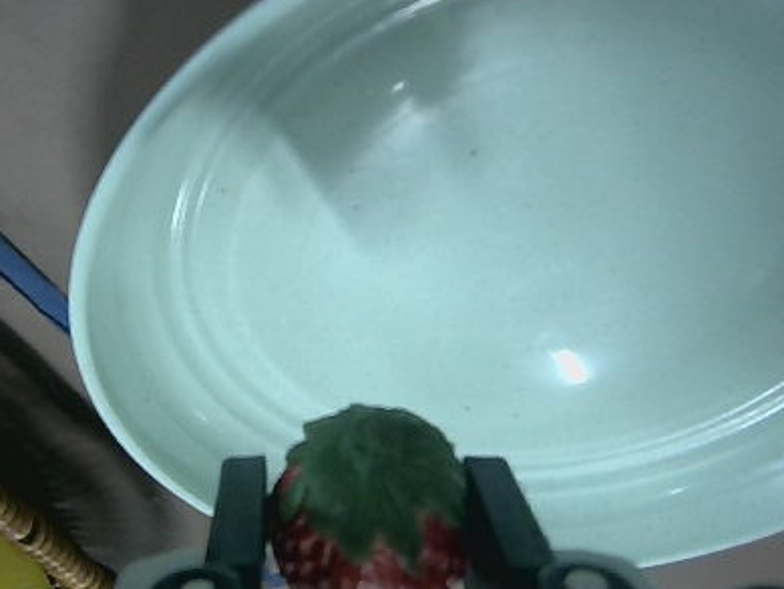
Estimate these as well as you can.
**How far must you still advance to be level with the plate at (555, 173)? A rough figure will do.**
3 cm along the approach axis.

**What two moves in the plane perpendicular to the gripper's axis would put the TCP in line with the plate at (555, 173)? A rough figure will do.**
Move 4 cm to the right and 5 cm up.

